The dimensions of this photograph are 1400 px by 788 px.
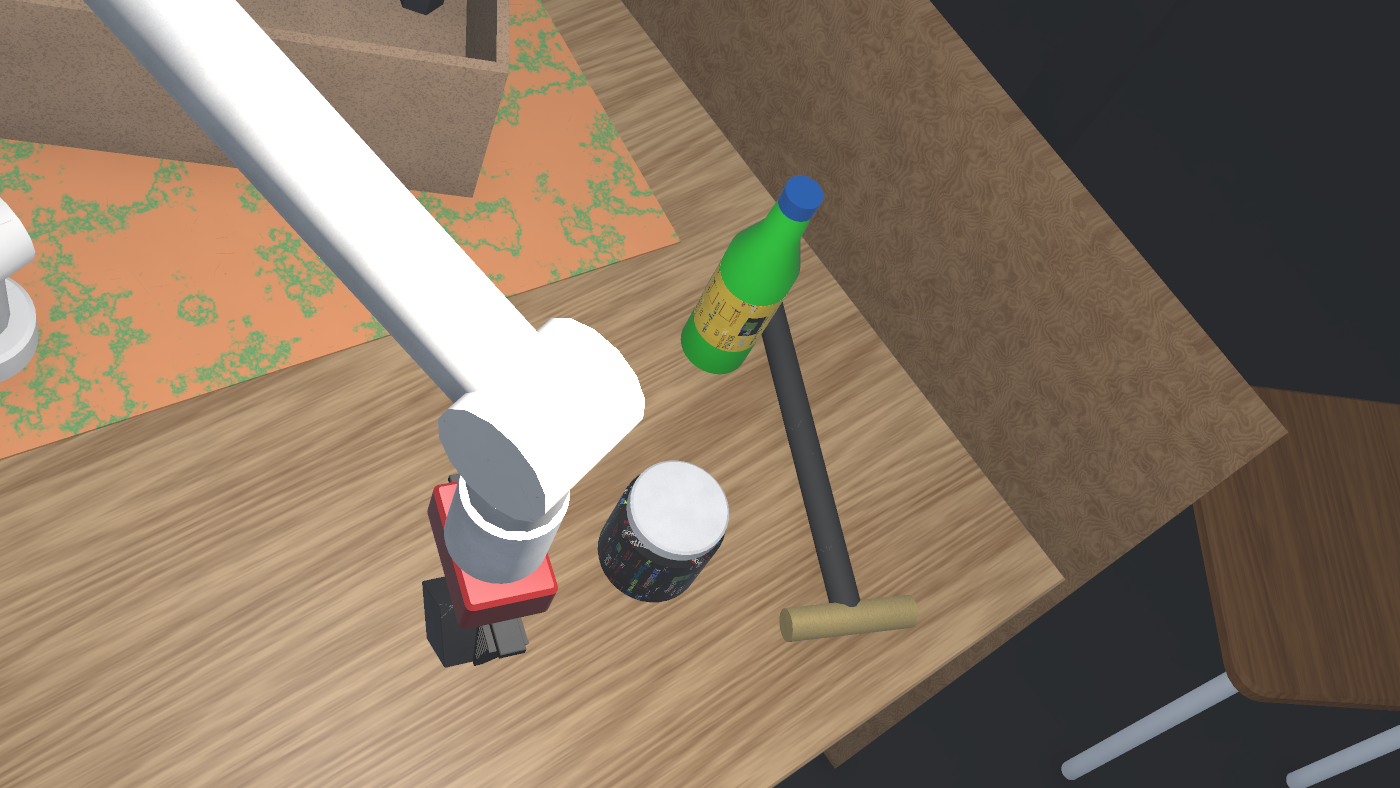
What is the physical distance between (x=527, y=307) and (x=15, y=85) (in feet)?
1.409

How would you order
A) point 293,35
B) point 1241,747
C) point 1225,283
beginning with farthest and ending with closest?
point 1225,283
point 1241,747
point 293,35

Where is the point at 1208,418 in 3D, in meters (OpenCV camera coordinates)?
(0.443, 0.021, 1.391)

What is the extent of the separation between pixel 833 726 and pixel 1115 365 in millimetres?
448

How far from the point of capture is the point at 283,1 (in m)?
1.412

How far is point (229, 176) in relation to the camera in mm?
1317

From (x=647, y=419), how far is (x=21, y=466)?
1.576ft

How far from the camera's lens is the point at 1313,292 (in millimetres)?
2925

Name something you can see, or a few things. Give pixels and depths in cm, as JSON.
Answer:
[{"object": "bottle", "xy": [750, 282], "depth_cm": 124.7}]

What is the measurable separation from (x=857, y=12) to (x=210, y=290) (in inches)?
26.13

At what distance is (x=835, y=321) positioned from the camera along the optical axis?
1.429 meters

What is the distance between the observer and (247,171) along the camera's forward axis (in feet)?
2.283

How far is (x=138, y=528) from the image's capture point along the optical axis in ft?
3.809

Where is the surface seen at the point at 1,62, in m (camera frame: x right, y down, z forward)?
(-0.523, -0.248, 1.193)

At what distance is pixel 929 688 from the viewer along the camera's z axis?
6.356 feet

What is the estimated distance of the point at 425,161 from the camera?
1327 mm

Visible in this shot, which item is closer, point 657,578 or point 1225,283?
point 657,578

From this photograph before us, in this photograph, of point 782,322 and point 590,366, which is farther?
point 782,322
